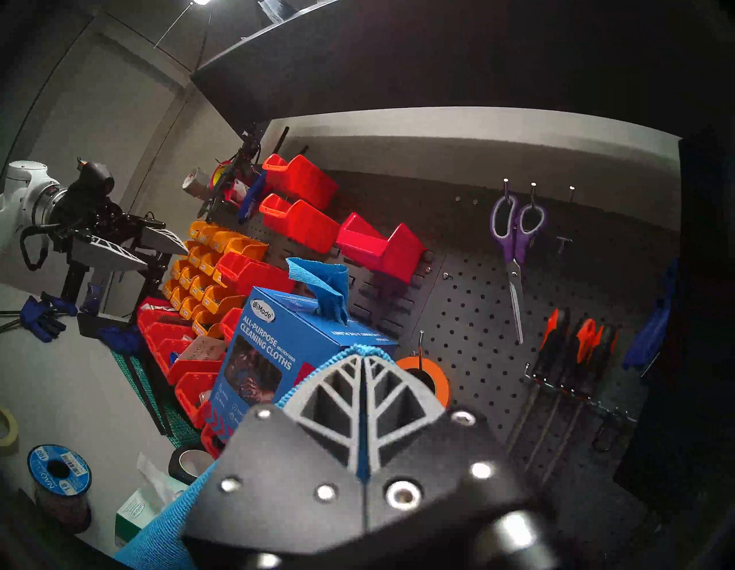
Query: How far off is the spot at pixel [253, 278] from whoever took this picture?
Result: Its depth is about 0.585 metres.
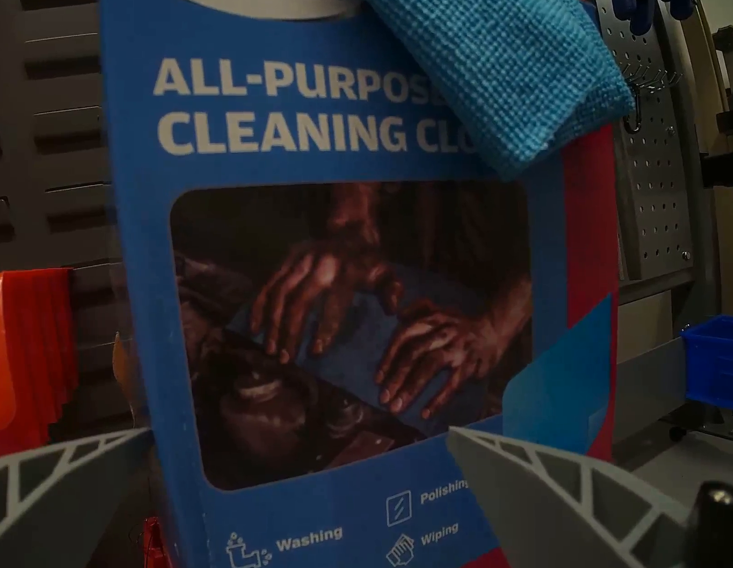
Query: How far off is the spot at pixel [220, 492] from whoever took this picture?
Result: Its depth is about 0.104 metres.
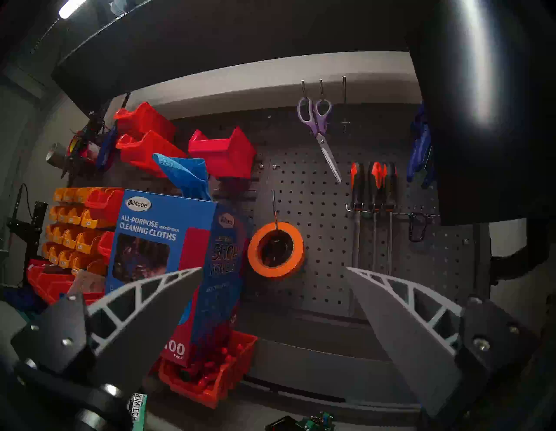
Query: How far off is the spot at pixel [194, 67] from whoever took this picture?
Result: Its depth is about 0.660 metres.
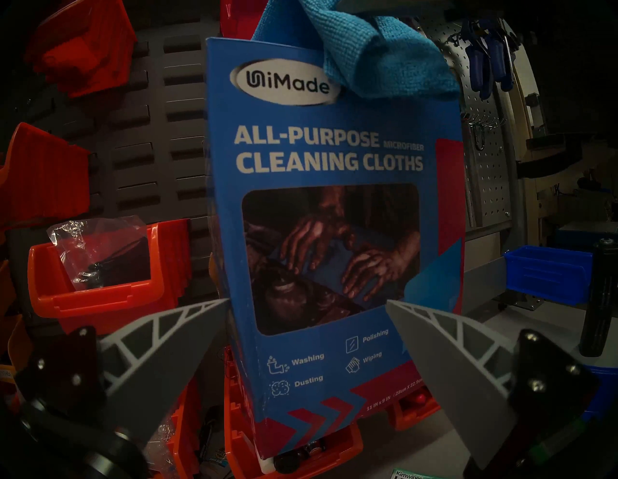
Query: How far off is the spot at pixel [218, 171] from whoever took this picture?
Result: Its depth is about 0.106 metres.
